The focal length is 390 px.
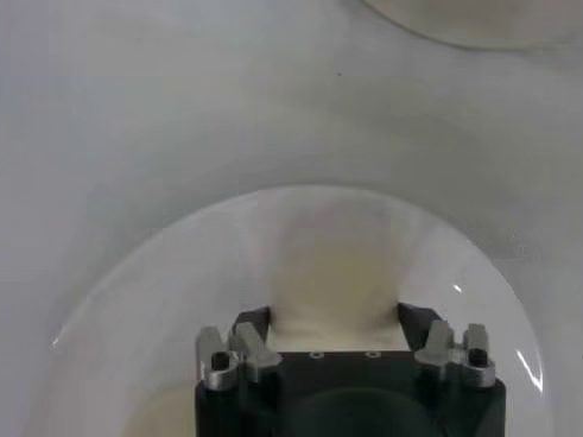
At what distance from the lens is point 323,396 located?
0.441 feet

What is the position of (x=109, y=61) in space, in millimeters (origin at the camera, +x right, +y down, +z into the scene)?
(-103, -90, 230)

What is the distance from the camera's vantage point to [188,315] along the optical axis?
0.226 metres

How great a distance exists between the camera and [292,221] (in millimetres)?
221

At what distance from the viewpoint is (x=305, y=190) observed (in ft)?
0.719

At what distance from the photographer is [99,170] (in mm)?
230

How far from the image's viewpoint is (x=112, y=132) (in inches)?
9.08

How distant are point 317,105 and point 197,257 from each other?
11.8cm

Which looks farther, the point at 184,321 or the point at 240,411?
the point at 184,321

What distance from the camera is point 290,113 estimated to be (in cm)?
24.3

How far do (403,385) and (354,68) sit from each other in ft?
0.625

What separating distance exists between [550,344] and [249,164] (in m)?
0.246

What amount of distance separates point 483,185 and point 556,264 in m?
0.081

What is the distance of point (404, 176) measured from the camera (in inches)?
9.94

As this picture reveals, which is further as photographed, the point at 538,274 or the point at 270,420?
the point at 538,274

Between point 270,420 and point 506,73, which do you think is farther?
point 506,73

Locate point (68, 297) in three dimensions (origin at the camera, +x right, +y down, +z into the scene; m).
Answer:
(-0.126, 0.045, 0.227)
